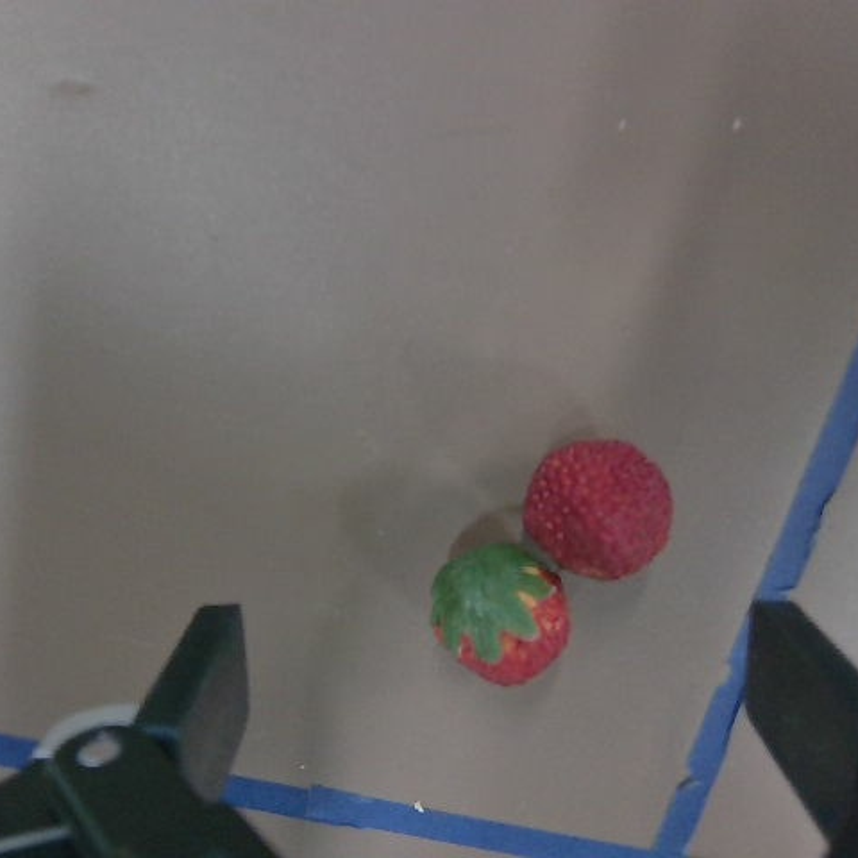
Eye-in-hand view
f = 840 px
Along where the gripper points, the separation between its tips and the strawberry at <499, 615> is 21 millimeters.
